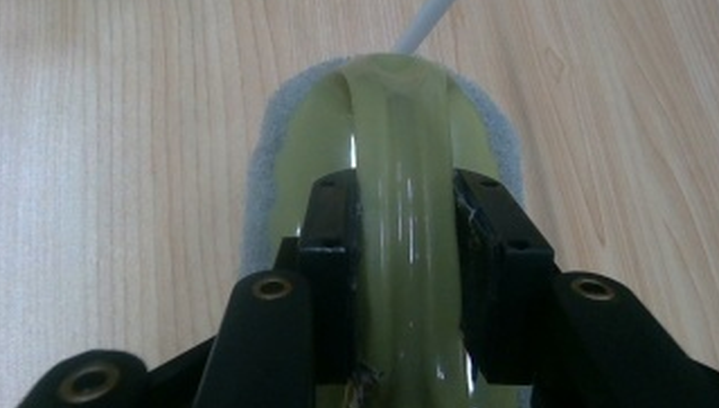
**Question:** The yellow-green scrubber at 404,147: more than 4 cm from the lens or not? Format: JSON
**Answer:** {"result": true}

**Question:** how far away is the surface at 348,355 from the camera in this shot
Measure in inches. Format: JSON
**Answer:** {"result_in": 3.2}

